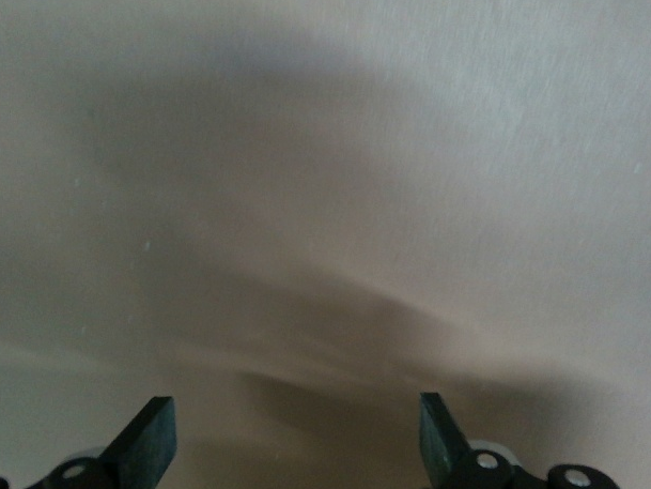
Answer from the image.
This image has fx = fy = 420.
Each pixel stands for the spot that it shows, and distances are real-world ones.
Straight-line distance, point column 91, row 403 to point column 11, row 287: 6 cm.
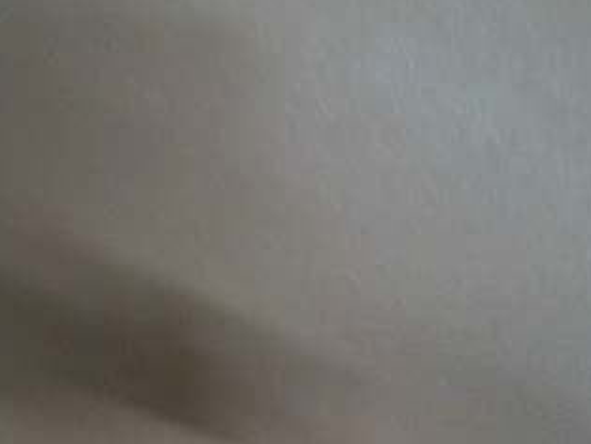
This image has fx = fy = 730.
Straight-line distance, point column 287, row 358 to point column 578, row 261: 8 cm.
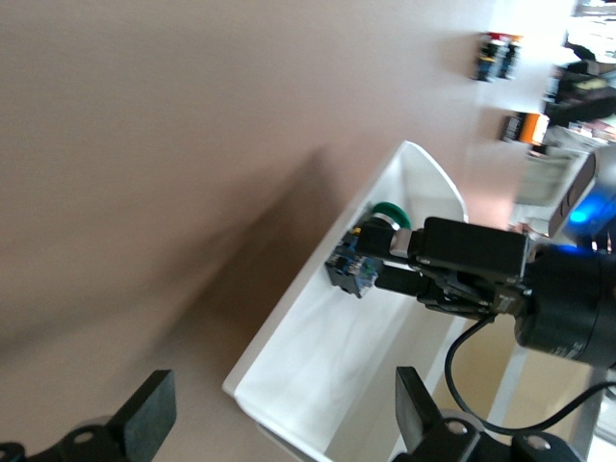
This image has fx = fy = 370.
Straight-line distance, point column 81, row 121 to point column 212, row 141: 9 cm.
